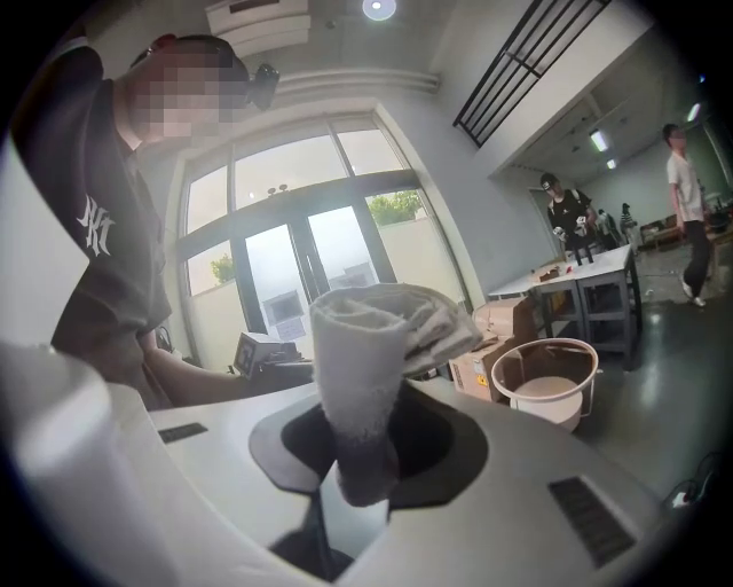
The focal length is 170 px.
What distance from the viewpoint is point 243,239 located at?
181.8cm

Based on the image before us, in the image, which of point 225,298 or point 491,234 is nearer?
point 225,298

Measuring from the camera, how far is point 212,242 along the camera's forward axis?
174.0 centimetres

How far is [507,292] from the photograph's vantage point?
5.012ft

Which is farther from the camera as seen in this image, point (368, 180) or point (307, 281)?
point (368, 180)

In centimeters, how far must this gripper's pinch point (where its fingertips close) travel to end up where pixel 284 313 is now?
195.6

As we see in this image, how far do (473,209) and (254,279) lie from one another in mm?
2946

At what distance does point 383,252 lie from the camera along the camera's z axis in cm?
204.6

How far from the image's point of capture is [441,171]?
6.703 ft

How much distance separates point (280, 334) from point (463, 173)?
3.31 metres

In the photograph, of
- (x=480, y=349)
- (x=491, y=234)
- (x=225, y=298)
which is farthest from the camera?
(x=491, y=234)

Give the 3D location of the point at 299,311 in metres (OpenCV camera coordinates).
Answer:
(-0.773, 0.192, 1.845)

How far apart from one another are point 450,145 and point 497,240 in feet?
5.81

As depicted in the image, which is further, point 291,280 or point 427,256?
point 427,256

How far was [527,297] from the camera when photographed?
1191 millimetres

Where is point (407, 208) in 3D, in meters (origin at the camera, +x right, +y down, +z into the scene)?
(0.538, -1.210, 2.264)

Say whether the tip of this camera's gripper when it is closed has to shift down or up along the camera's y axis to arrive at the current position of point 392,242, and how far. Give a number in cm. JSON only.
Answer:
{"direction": "up", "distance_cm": 71.0}

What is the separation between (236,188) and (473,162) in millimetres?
3702

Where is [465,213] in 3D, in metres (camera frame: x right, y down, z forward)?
(1.274, -1.058, 1.996)

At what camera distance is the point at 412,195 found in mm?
2309

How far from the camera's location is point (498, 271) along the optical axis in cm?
195.5

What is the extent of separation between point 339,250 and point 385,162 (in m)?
1.67

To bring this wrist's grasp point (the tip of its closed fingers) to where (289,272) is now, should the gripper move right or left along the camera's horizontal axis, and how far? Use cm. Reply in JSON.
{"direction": "left", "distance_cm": 90.8}

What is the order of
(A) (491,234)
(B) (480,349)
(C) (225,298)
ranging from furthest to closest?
(A) (491,234) > (C) (225,298) > (B) (480,349)

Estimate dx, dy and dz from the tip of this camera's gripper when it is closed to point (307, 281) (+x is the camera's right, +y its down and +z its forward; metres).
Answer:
(-0.680, -0.193, 1.766)

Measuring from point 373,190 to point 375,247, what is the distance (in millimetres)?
838

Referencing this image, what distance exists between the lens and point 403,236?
2185mm
